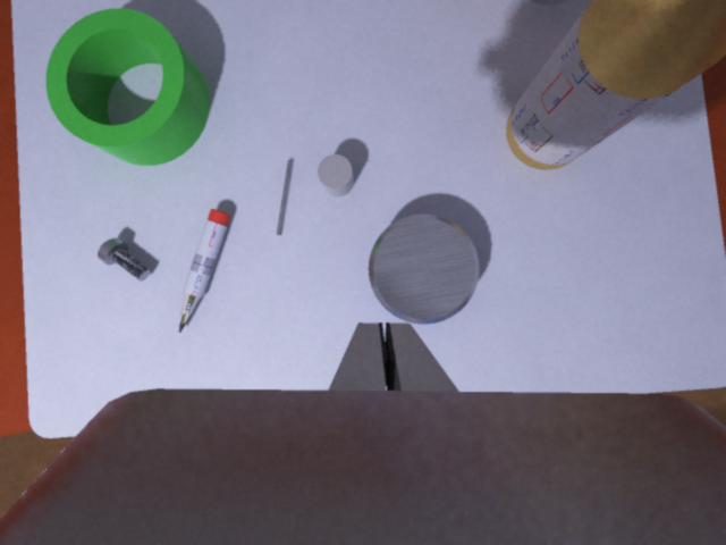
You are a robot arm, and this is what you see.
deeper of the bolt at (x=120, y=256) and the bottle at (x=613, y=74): The bolt.
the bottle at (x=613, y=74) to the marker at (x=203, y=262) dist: 0.304 m.
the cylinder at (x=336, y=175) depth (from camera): 0.325 m.
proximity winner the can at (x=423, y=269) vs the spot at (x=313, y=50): The can at (x=423, y=269).
